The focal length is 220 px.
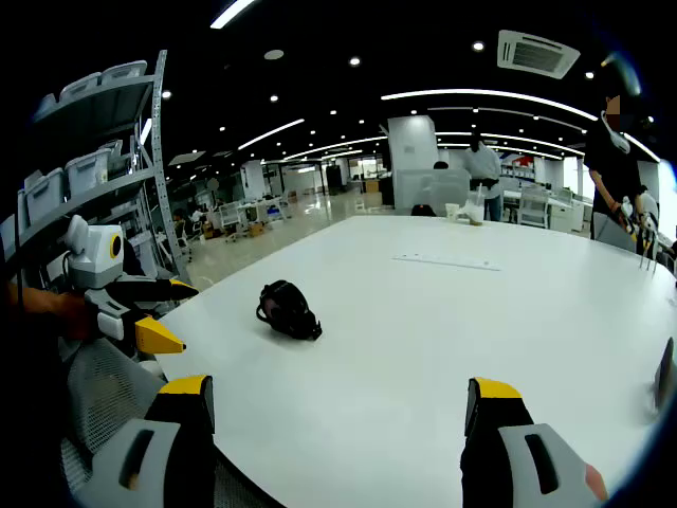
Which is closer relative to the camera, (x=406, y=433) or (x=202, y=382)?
(x=202, y=382)

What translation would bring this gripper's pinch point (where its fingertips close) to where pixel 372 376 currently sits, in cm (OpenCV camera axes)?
(3.5, 7.1, 13.2)

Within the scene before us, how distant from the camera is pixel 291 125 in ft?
13.890

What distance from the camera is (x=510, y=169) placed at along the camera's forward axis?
410.8cm

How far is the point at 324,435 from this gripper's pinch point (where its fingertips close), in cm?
12.9

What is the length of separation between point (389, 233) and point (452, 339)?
598 millimetres

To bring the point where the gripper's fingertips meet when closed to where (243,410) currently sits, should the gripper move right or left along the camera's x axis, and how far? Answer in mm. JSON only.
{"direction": "left", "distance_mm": 126}

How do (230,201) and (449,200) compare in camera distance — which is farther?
(230,201)

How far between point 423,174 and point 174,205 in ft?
19.643

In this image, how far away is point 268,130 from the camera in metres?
4.304

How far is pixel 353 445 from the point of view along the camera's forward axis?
0.174 meters

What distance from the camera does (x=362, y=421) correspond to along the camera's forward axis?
0.199m

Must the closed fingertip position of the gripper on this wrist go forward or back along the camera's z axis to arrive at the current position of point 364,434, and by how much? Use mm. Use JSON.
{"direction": "forward", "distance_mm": 59}

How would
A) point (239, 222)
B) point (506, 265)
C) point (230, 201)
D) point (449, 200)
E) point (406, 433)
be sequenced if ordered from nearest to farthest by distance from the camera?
1. point (406, 433)
2. point (506, 265)
3. point (449, 200)
4. point (239, 222)
5. point (230, 201)

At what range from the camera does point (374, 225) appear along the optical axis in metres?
0.982

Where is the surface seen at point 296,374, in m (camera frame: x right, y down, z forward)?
(-0.061, 0.140, 0.276)

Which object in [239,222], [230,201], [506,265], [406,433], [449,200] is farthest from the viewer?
[230,201]

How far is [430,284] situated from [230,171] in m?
6.138

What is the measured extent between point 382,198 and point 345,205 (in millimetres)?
1200

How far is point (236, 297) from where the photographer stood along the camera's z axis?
1.660 feet

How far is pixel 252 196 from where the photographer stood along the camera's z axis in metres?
5.061

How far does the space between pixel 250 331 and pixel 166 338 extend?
9.64 inches

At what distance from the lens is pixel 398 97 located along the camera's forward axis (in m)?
3.429

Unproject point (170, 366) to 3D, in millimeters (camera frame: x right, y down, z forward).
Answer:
(-310, 174, 290)

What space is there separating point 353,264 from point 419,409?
0.437m

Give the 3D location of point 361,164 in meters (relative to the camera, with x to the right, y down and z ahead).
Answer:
(0.483, -2.677, 5.207)
